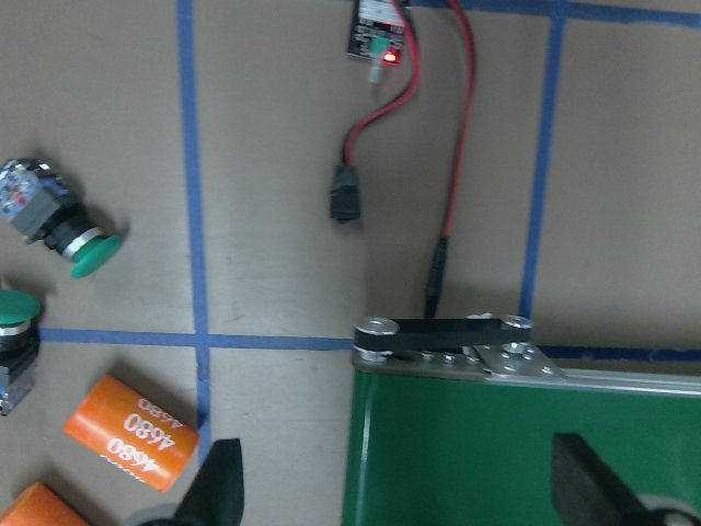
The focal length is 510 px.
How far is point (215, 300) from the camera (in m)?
0.366
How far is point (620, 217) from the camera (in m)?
0.369
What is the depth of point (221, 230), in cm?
35.4
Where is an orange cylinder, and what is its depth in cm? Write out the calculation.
Position in the image: (115, 422)
Edges: (84, 401), (185, 467)
Span in pixels = √((185 - 84)² + (467 - 401)²) = 121 px
True span ≈ 8.1 cm
Distance = focal length × true span / span in pixels = 510 × 8.1 / 121 = 34.1 cm
